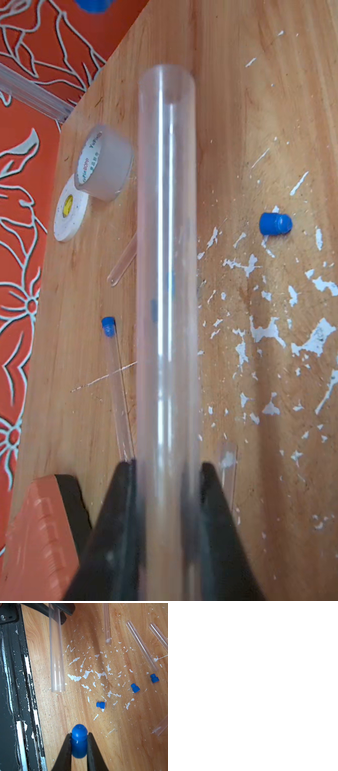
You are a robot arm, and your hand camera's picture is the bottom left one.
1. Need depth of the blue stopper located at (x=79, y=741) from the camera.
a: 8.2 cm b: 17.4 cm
a
